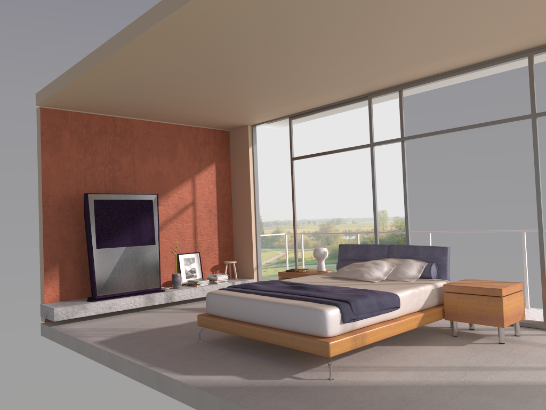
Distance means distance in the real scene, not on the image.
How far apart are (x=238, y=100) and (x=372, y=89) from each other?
6.49ft

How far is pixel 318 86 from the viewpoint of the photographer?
6528mm

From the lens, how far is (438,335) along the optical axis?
5211mm

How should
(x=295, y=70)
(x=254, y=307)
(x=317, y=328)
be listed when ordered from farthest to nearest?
(x=295, y=70) → (x=254, y=307) → (x=317, y=328)

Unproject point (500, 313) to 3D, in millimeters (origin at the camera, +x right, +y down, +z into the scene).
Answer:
(2273, 1084, 4726)

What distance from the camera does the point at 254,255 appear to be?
8.83 metres

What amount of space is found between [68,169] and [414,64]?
17.0 ft

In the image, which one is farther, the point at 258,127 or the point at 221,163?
the point at 258,127

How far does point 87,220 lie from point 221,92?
8.90ft

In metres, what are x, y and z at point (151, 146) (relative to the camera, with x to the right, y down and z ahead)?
(-2.09, -1.01, 8.16)

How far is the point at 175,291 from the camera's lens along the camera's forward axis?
25.2 ft

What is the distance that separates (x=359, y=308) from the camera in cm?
426

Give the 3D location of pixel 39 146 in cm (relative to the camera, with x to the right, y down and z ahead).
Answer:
(-344, -86, 698)

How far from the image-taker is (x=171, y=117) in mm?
8045

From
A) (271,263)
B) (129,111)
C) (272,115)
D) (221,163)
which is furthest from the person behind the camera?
(271,263)

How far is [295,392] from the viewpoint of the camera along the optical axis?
3.66m

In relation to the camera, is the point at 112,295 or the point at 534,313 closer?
the point at 534,313

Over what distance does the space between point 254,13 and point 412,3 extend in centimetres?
138

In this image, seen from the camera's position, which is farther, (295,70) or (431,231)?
(431,231)

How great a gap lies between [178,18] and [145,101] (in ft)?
9.51

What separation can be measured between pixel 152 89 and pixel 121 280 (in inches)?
114

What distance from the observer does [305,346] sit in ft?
13.5

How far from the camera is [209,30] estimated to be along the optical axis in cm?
448
